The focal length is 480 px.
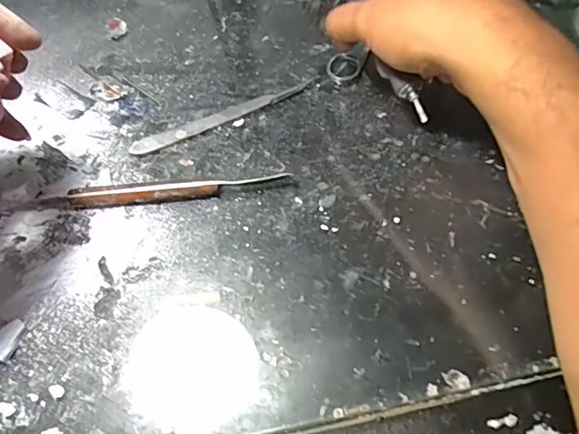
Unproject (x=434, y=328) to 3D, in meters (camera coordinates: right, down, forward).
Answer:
(0.071, 0.055, 0.244)

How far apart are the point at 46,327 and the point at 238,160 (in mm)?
146

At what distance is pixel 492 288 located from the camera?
25.5 cm

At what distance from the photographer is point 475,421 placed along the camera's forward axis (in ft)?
0.718

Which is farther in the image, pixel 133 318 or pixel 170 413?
pixel 133 318

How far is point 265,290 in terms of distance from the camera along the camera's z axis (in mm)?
254

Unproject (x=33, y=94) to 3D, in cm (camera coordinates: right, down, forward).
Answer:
(-18.6, -9.0, 33.8)

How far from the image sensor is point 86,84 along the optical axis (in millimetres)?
344

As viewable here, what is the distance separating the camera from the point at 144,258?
0.262 m

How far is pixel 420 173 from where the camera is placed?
0.978ft

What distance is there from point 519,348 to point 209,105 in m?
0.237

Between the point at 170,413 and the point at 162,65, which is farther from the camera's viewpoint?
the point at 162,65

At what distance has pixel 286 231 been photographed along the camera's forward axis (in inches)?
10.81

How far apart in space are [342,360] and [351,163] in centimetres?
12.5

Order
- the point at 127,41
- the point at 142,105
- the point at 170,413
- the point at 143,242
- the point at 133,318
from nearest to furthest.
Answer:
1. the point at 170,413
2. the point at 133,318
3. the point at 143,242
4. the point at 142,105
5. the point at 127,41

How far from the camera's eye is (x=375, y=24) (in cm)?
27.0

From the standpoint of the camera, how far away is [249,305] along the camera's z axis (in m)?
0.249

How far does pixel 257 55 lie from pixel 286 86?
44 mm

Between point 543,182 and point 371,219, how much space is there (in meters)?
0.092

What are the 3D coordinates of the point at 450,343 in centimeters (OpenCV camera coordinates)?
(7.8, 6.2, 24.0)

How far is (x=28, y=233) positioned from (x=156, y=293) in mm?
90

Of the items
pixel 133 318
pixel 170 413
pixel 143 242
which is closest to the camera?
pixel 170 413

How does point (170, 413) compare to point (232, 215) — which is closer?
point (170, 413)
